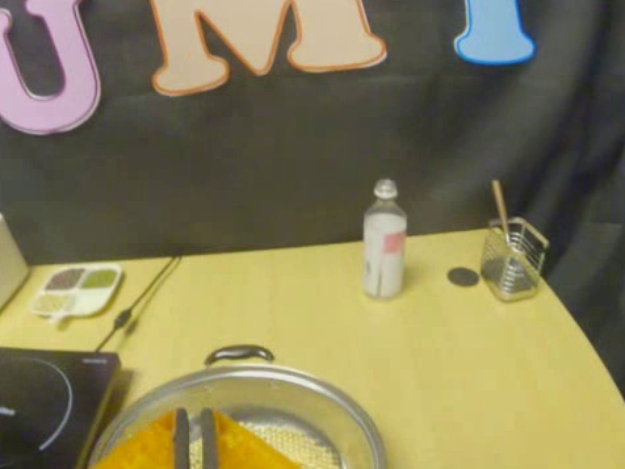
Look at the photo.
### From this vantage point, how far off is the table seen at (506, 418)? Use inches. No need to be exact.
Approximately 17 in

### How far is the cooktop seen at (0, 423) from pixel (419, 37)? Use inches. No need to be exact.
Approximately 33 in

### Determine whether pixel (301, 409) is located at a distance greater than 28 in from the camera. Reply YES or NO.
NO

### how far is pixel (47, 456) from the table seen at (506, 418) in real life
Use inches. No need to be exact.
Approximately 20 in

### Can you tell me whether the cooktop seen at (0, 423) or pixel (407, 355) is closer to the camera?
The cooktop seen at (0, 423)

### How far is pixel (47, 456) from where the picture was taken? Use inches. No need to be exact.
Approximately 12 in

